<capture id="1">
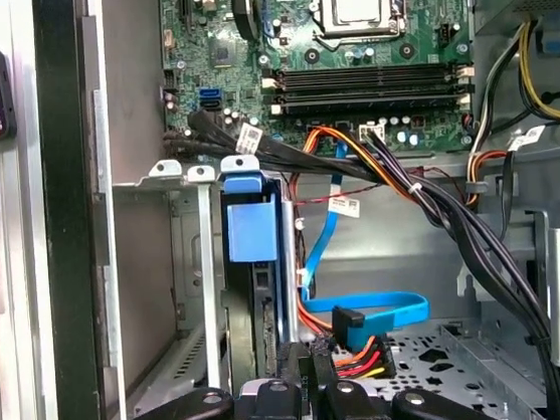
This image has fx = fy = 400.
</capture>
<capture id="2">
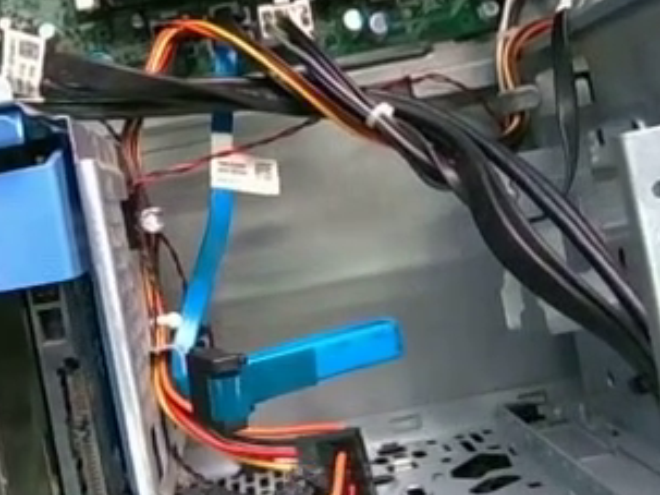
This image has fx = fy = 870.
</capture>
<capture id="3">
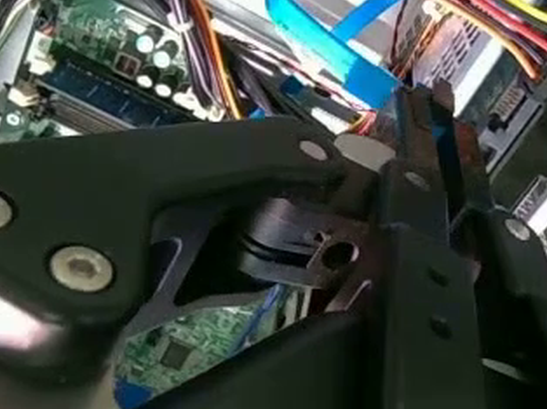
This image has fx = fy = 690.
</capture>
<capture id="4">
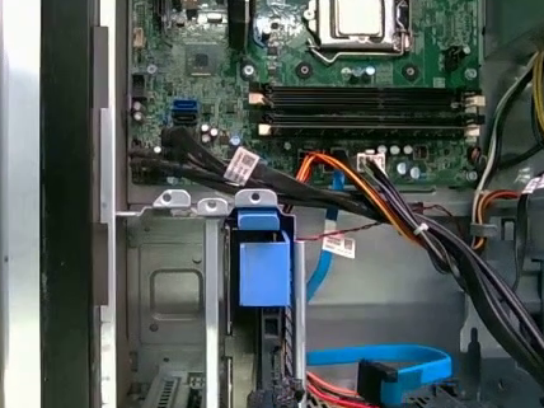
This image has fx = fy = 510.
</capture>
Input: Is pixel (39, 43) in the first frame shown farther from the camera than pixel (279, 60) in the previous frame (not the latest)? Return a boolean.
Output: False
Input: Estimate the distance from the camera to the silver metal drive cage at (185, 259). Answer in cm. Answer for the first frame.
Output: ~33.5 centimeters
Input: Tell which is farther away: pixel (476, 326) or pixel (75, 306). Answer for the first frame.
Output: Pixel (476, 326)
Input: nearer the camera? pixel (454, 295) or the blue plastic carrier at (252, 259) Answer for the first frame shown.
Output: The blue plastic carrier at (252, 259)
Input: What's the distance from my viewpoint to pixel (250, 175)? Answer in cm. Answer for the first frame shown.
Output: ~18.0 centimeters
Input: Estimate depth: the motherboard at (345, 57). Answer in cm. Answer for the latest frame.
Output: ~35.5 centimeters
